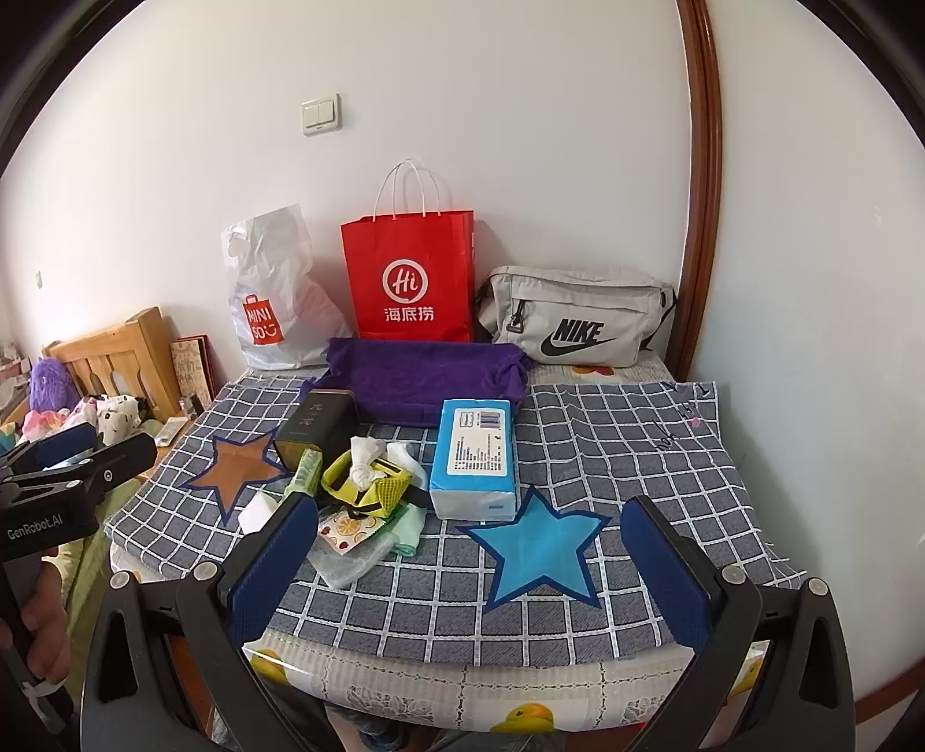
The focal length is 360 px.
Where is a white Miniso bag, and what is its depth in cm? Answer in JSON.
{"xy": [284, 317], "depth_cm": 58.0}
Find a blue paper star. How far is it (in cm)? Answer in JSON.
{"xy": [535, 549], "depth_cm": 34.6}
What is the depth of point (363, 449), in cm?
41.3
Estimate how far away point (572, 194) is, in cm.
62.1
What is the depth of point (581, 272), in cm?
64.1
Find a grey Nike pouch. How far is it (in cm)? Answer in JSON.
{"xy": [560, 317], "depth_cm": 62.0}
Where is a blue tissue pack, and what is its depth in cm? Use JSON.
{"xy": [473, 484], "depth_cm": 36.1}
